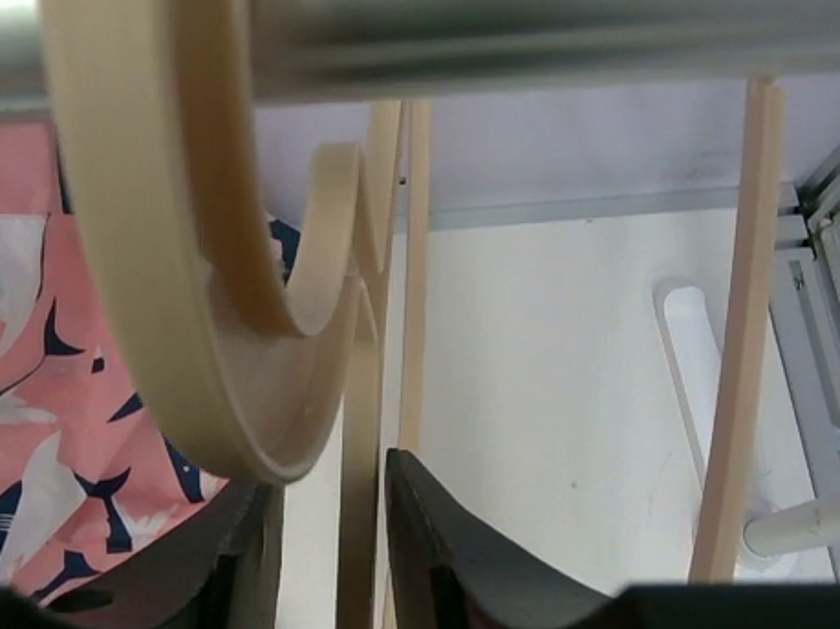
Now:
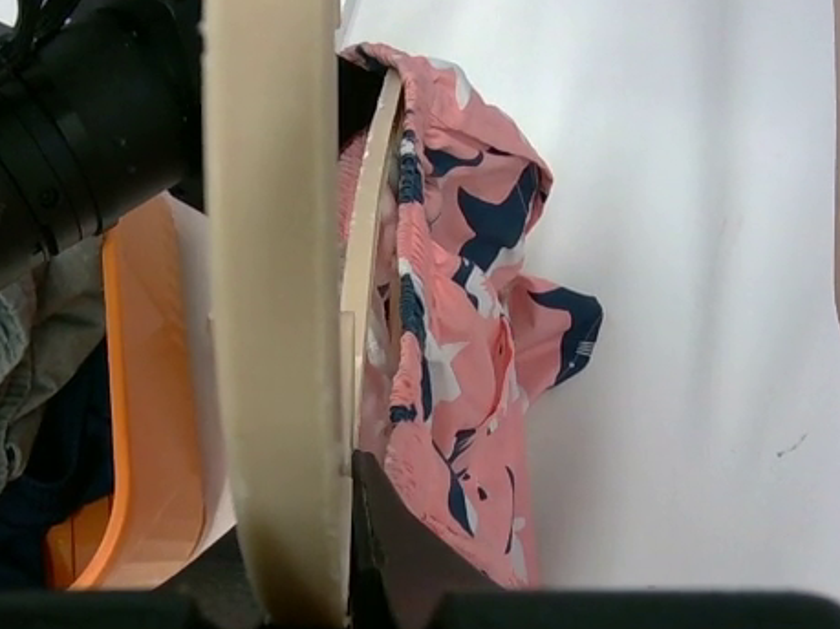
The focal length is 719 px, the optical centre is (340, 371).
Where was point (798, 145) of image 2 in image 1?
[517, 440]
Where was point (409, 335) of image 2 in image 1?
out of view
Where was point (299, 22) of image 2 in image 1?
moved
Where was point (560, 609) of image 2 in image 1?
on the gripper
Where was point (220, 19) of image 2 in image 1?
moved
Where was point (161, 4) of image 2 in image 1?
out of view
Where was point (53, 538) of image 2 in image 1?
out of view
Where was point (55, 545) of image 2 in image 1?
out of view
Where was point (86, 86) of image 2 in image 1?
out of view
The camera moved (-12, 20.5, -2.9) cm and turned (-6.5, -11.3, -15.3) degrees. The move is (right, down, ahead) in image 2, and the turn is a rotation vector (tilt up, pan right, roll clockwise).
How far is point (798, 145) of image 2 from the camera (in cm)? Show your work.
In image 1: (517, 440)
Lens distortion: small
Corrected for the turn = (517, 440) rotated by (6.5, 11.3, 15.3) degrees = (658, 427)
Parallax in y = 427 - 145 = 282 px
Pixels from centre = 427 - 371 = 56 px
Depth = (focal length * move down - pixels from centre * move ahead) / parallax = (719 * 20.5 - 56 * (-2.9)) / 282 = (14739.5 - (-162.4)) / 282 = 14901.9 / 282 = 52.8 cm
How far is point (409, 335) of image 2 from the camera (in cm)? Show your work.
In image 1: out of view, so can't triangulate
Estimated depth: about 18.8 cm
